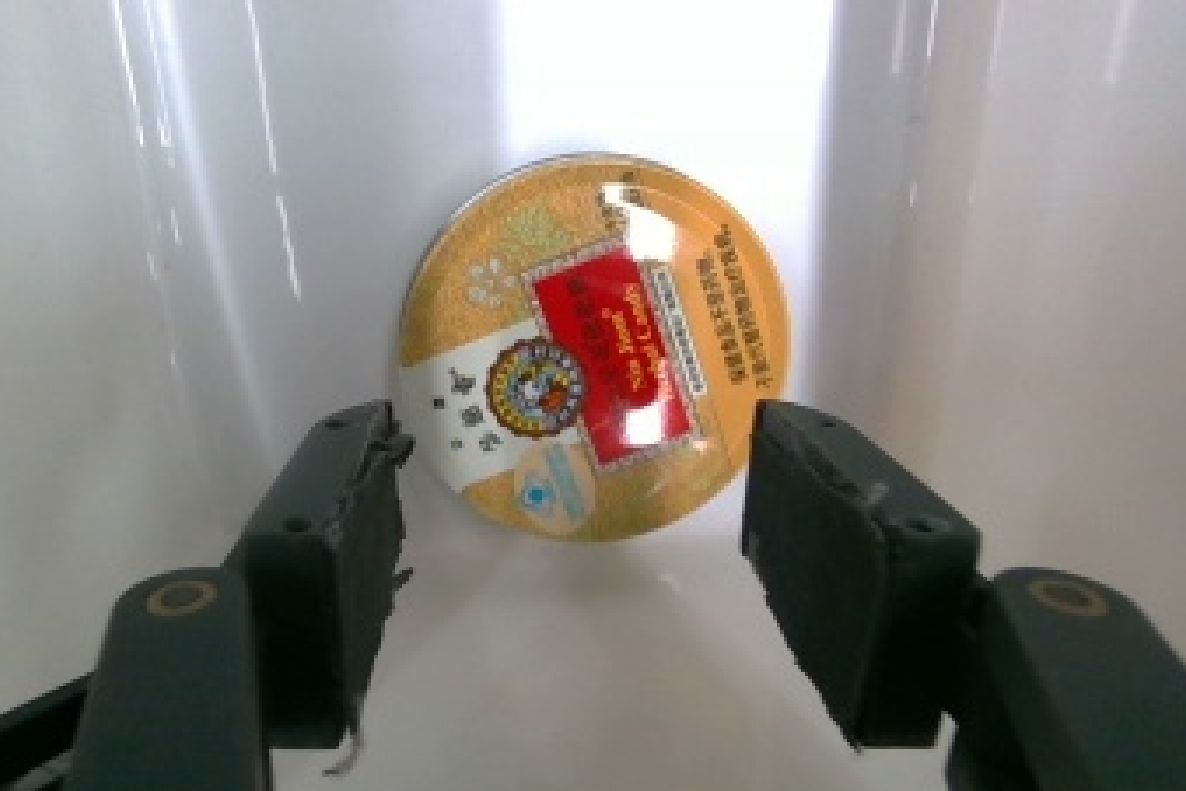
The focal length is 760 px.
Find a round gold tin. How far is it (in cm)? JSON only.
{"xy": [593, 320], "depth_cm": 13.1}
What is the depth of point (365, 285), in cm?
15.2
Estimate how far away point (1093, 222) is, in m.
0.158
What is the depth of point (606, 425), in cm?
13.7
